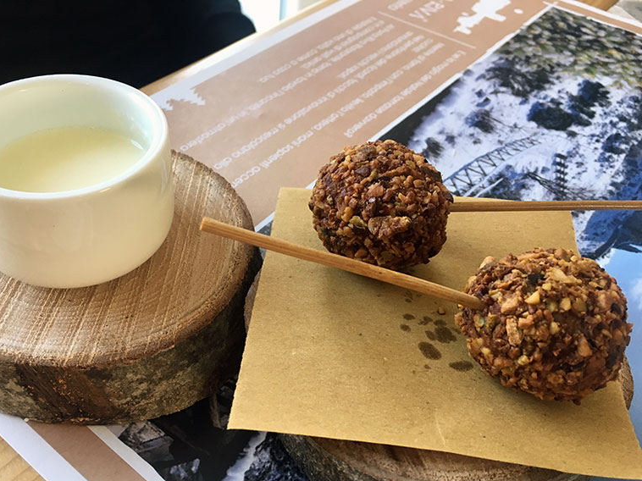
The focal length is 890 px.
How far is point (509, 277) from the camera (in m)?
0.238
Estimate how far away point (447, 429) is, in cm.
23.2
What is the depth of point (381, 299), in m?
0.267
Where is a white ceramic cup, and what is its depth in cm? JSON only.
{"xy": [66, 215], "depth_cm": 23.1}
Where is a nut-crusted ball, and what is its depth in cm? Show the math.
Pixel: (546, 323)
Edge pixels: (465, 289), (622, 351)
Size in the image = √((622 - 465)² + (351 - 289)²) = 169 px
Actual size ≈ 4.4 cm
Distance from the camera = focal length · actual size / size in the image = 890 · 4.4 / 169 = 23.2 cm
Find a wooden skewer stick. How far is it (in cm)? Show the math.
Pixel: (340, 262)
Edge pixels: (200, 224), (482, 303)
Size in the image = √((482 - 200)² + (303 - 224)²) = 293 px
Actual size ≈ 7.9 cm
Distance from the camera = focal length · actual size / size in the image = 890 · 7.9 / 293 = 24.0 cm
